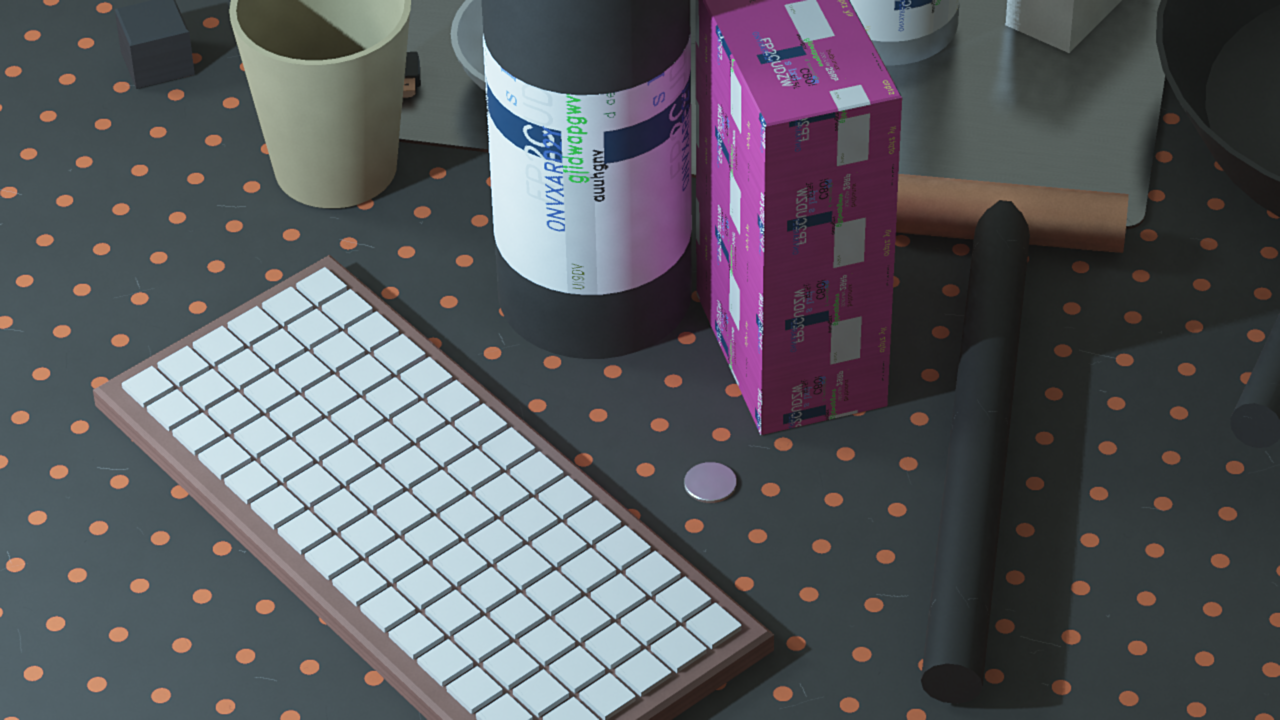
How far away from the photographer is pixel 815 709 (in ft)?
4.904

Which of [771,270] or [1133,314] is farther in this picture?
[1133,314]

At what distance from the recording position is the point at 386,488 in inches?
61.46

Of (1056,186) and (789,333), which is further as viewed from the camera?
(1056,186)

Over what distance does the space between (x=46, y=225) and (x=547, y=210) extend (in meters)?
0.266

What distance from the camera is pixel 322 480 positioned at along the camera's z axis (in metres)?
1.565

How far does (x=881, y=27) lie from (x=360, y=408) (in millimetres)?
338

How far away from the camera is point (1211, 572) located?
1544 millimetres

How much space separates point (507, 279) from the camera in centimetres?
163.4

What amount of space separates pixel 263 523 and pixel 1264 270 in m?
0.471

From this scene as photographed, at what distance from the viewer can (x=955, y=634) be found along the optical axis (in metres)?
1.486

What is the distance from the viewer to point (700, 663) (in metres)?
1.494

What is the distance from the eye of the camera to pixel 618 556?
153.2 centimetres

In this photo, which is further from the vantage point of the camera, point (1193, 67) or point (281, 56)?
point (1193, 67)

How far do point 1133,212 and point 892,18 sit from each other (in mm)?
153

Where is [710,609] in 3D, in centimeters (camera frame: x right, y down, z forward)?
(2.9, 10.2, 151.1)

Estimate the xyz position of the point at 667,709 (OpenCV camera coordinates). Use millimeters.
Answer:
(11, 141, 1483)
